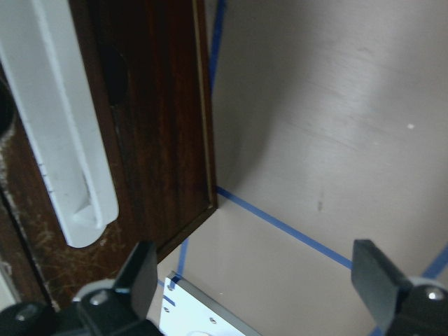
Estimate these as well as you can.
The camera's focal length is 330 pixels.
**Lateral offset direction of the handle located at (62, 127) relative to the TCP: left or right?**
left

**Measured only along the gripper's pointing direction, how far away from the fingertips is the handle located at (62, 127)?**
around 1.1 inches

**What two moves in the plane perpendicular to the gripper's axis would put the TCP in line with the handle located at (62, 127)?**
left: 4.0 inches, up: 2.2 inches

